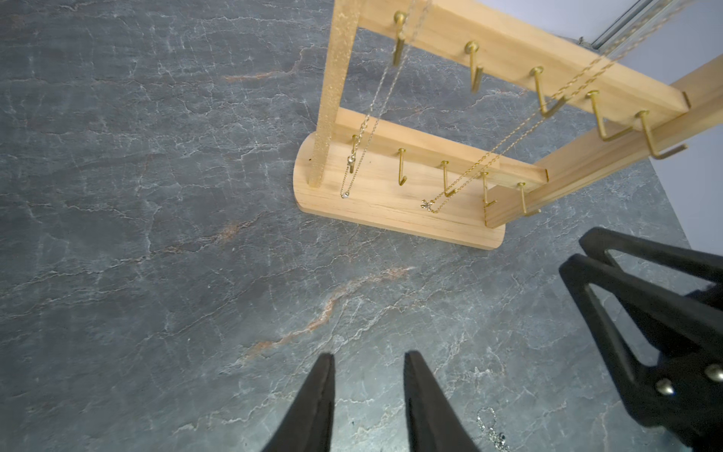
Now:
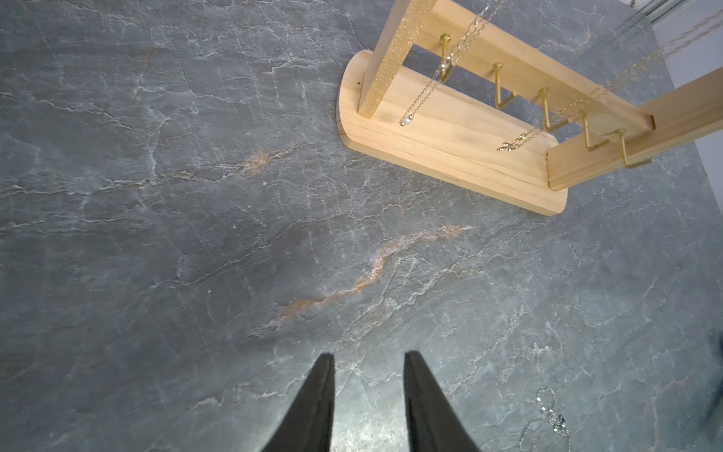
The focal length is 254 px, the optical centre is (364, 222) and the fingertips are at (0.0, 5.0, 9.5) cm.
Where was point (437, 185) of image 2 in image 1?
[381, 234]
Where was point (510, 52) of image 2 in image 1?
[405, 141]
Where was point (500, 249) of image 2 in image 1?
[441, 284]
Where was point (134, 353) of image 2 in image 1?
[132, 391]
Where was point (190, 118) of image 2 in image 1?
[177, 204]
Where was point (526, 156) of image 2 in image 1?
[464, 200]
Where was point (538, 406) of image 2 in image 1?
[478, 425]
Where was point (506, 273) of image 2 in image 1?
[447, 305]
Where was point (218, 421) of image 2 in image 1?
[193, 443]
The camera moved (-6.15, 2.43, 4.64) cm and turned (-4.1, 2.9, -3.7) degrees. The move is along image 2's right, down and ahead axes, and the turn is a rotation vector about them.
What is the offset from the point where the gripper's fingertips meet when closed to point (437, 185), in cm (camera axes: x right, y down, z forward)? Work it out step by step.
In image 1: (381, 234)
Lens distortion: small
Without the rotation = (381, 234) rotated by (4.1, -2.9, 3.7) degrees = (368, 216)
Disparity in x = 368 - 437 = -69 px
Pixels from centre = 368 - 364 = 4 px
Depth = (focal length * move right - pixels from centre * move ahead) / disparity = (254 * (-6.15) - 4 * 4.64) / (-69) = (-1562.1 - 18.56) / (-69) = -1580.66 / (-69) = 22.9 cm
Right of the camera ≈ 6.5 cm
Down from the camera ≈ -3.1 cm
Offset = (right, down, depth) - fingertips = (6.5, -3.1, 22.9) - (0.0, 5.0, 9.5) = (6.5, -8.1, 13.4) cm
If I closed now, would that point be between the fingertips? no
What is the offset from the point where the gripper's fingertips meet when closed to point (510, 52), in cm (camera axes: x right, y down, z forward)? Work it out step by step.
In image 1: (405, 141)
Lens distortion: small
Without the rotation = (405, 141) rotated by (4.1, -2.9, 3.7) degrees = (399, 124)
Disparity in x = 399 - 510 = -111 px
Pixels from centre = 399 - 364 = 35 px
Depth = (focal length * move right - pixels from centre * move ahead) / disparity = (254 * (-6.15) - 35 * 4.64) / (-111) = (-1562.1 - 162.4) / (-111) = -1724.5 / (-111) = 15.5 cm
Right of the camera ≈ 8.9 cm
Down from the camera ≈ -9.7 cm
Offset = (right, down, depth) - fingertips = (8.9, -9.7, 15.5) - (0.0, 5.0, 9.5) = (8.9, -14.7, 6.0) cm
If I closed now, would that point be between the fingertips? no
